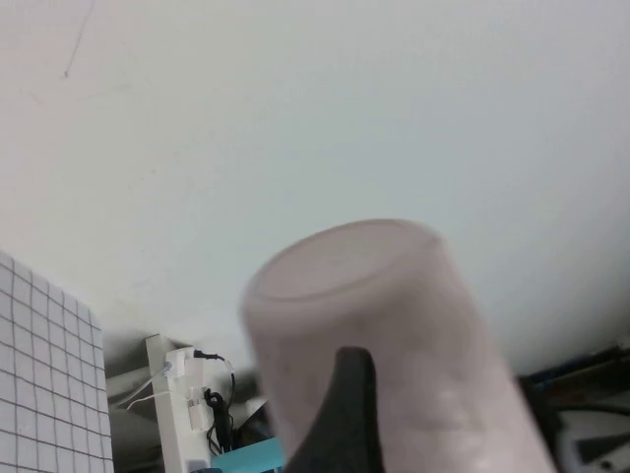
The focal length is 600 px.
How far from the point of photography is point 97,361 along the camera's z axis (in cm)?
98.9

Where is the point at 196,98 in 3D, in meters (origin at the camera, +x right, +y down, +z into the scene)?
(-0.130, -0.155, 0.647)

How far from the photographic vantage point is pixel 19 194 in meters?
0.712

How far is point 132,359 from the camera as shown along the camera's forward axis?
45.64 inches

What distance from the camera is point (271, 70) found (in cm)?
63.6

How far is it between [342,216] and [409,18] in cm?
34.4

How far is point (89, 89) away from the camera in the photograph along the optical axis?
607 millimetres

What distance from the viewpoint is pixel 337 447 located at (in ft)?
0.260

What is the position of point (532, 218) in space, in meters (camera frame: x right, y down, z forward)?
(0.382, -0.042, 1.071)

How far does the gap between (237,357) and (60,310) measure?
1.474 feet

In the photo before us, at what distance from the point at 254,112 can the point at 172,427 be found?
2.194 ft

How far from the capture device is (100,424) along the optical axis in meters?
0.935

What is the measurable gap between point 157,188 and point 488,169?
1.583 ft

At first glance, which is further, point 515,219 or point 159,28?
point 515,219

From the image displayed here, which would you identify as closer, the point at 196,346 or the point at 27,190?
the point at 27,190

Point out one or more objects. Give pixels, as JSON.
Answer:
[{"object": "pink tumbler", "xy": [384, 335]}]

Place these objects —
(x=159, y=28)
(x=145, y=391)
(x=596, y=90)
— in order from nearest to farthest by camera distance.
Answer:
1. (x=159, y=28)
2. (x=596, y=90)
3. (x=145, y=391)

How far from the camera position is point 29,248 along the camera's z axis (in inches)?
31.59
